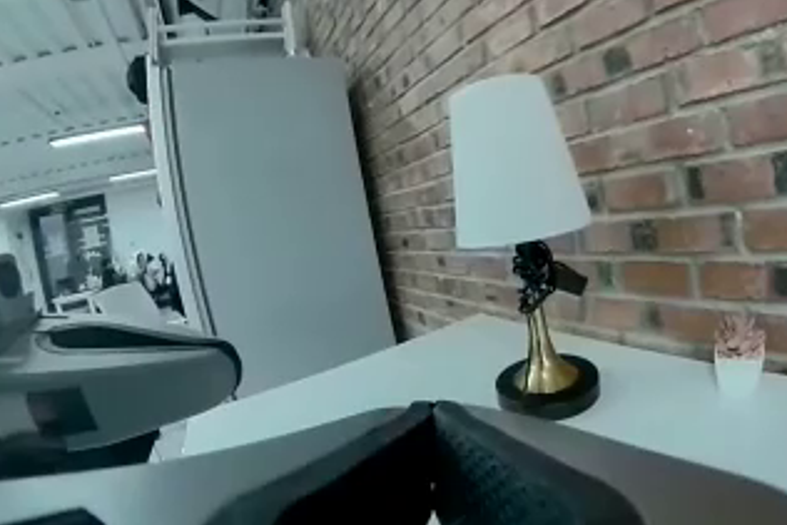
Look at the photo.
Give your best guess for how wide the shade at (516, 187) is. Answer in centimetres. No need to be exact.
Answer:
12
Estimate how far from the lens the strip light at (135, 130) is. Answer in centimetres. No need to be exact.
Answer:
311
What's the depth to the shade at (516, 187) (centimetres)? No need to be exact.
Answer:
37
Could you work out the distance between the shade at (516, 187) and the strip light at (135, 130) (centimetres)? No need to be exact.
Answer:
417
